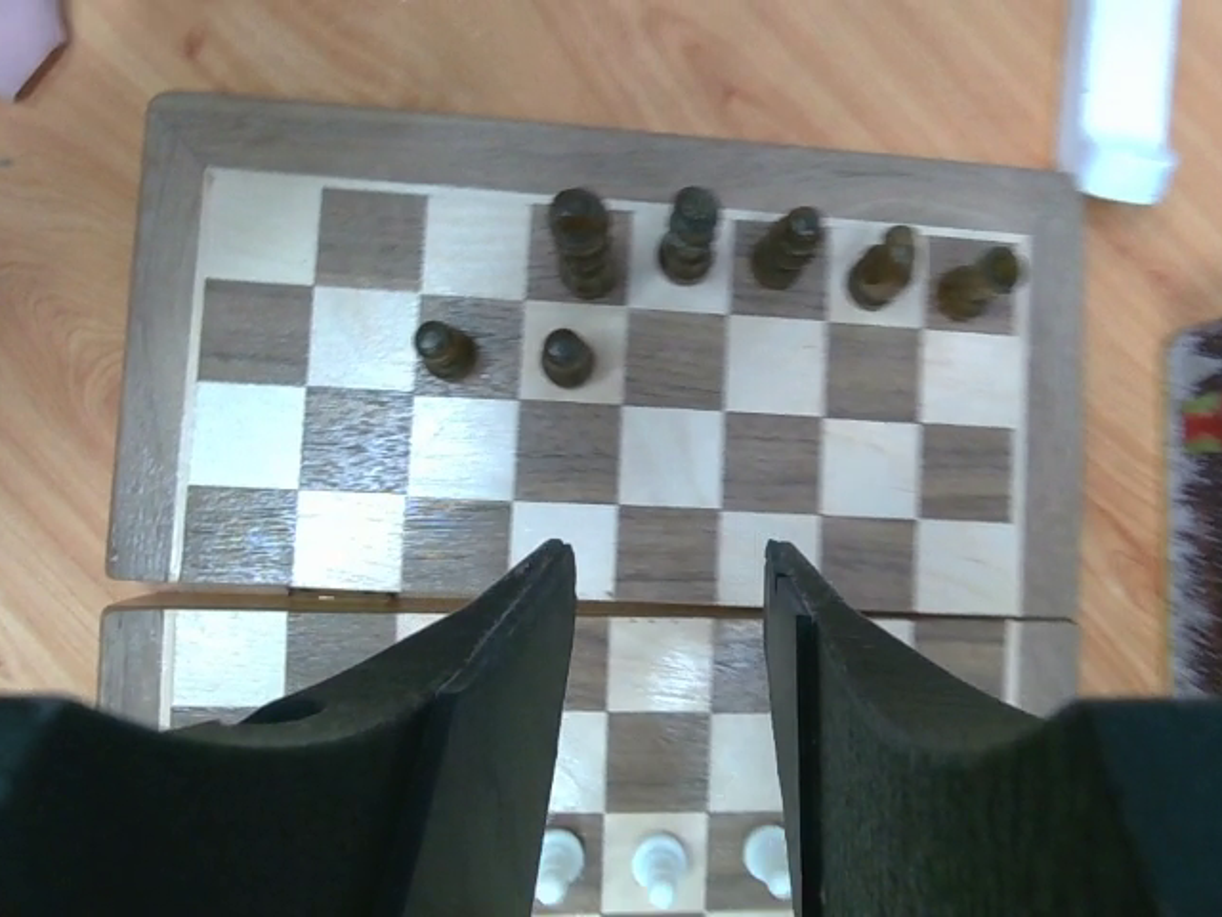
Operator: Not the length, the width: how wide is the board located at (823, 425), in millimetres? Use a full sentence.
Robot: The real width of the board located at (823, 425) is roughly 141 mm.
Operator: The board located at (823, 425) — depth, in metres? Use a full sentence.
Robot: The camera is separated from the board located at (823, 425) by 0.252 m.
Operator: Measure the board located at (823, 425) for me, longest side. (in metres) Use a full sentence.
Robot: The real-world length of the board located at (823, 425) comes to approximately 0.286 m.
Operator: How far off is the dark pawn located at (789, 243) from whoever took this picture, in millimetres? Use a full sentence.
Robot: In this image, the depth of the dark pawn located at (789, 243) is roughly 219 mm.
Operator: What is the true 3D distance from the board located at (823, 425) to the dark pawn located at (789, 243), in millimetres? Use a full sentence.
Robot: Taking depth into account, the board located at (823, 425) and the dark pawn located at (789, 243) are 59 mm apart.
